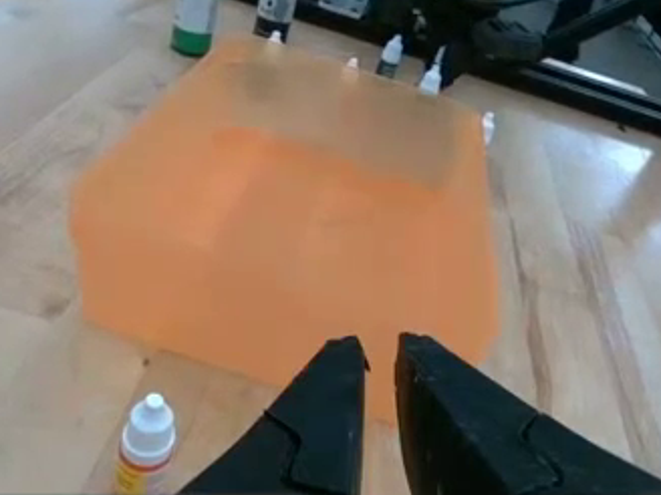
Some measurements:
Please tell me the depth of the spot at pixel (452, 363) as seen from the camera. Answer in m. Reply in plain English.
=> The spot at pixel (452, 363) has a depth from the camera of 0.091 m.
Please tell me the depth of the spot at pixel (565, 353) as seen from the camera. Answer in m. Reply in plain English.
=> The spot at pixel (565, 353) has a depth from the camera of 0.380 m.
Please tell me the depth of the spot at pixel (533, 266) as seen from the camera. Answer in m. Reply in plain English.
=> The spot at pixel (533, 266) has a depth from the camera of 0.446 m.
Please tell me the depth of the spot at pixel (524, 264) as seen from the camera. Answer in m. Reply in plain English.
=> The spot at pixel (524, 264) has a depth from the camera of 0.446 m.
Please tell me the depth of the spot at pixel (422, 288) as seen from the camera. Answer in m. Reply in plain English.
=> The spot at pixel (422, 288) has a depth from the camera of 0.391 m.
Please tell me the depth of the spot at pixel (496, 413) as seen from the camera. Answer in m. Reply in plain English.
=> The spot at pixel (496, 413) has a depth from the camera of 0.074 m.
